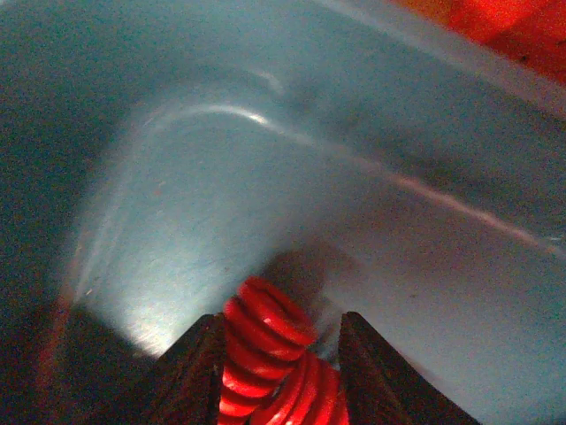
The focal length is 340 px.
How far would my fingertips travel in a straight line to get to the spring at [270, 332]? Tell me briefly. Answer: Measured at the fingertips, my distance to the spring at [270, 332] is 1.1 cm.
